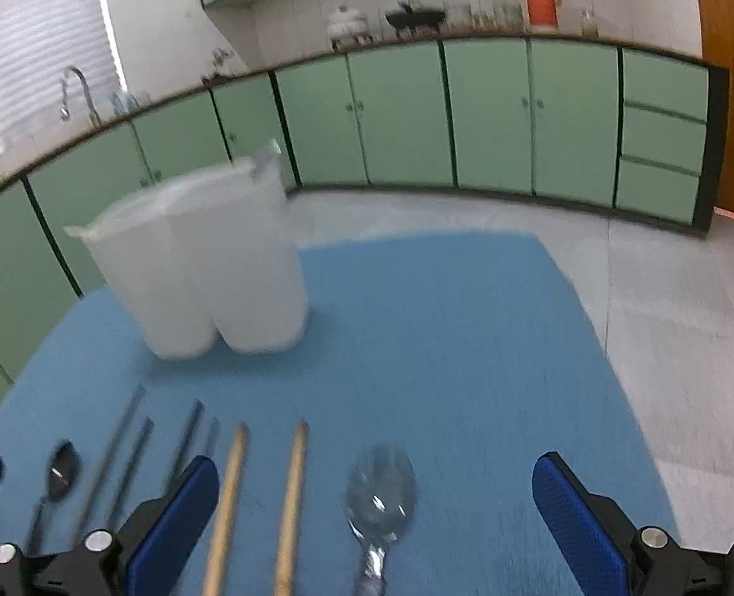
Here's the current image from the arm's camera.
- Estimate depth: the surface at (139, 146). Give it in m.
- Approximately 1.302 m.
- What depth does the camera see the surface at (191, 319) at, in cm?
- Approximately 27.3 cm.
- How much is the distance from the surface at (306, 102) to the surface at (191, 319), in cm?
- Approximately 192.2 cm.
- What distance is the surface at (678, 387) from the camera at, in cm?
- Approximately 71.7 cm.
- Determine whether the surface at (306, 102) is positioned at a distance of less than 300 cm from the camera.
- Yes.
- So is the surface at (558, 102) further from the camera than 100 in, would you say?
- No.
